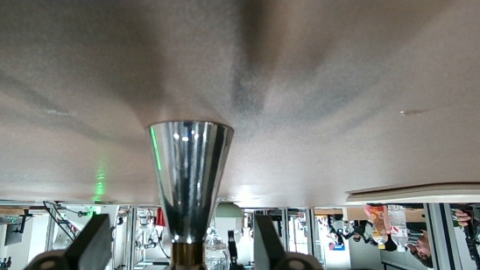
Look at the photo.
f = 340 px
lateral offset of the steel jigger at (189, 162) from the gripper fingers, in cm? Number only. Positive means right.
0.5
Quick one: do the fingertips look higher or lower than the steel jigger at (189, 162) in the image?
lower
